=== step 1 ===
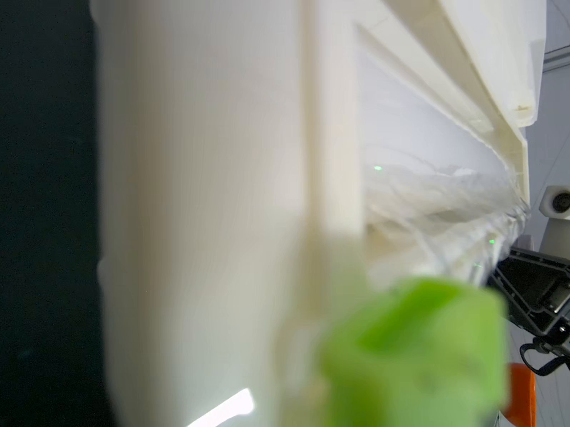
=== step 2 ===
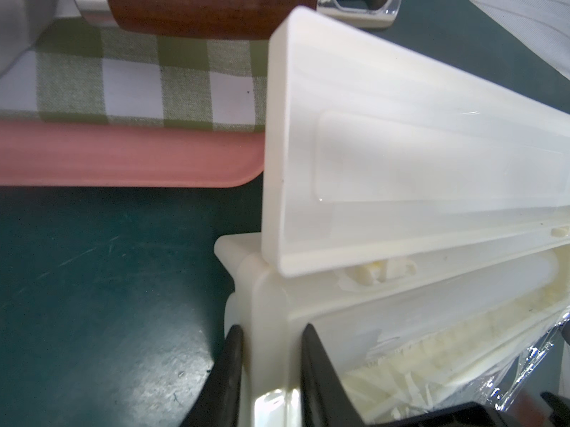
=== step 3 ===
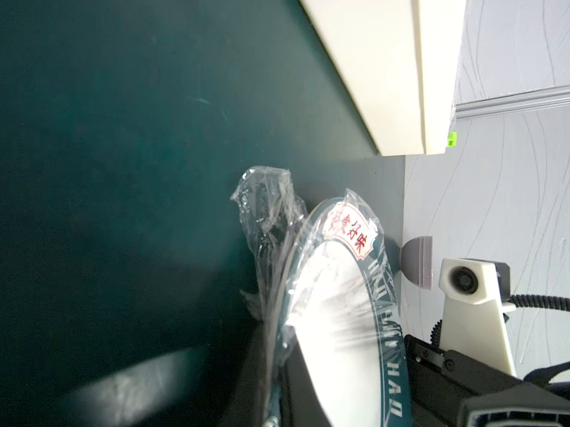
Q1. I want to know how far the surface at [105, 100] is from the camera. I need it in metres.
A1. Approximately 0.051 metres.

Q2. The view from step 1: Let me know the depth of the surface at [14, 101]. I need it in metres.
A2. Approximately 0.056 metres.

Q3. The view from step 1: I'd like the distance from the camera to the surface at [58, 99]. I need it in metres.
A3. Approximately 0.062 metres.

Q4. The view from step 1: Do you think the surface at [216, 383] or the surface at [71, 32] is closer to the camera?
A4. The surface at [71, 32].

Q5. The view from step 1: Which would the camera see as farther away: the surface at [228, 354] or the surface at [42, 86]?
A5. The surface at [228, 354].

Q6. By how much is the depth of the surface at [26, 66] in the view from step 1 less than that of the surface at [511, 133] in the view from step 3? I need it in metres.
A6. 0.569 metres.

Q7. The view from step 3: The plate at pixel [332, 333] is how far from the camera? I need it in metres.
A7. Approximately 0.148 metres.

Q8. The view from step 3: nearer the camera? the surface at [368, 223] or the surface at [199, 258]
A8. The surface at [199, 258].

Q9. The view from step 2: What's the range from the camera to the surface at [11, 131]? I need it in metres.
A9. Approximately 0.090 metres.

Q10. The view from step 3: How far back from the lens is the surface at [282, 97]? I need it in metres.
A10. Approximately 0.114 metres.

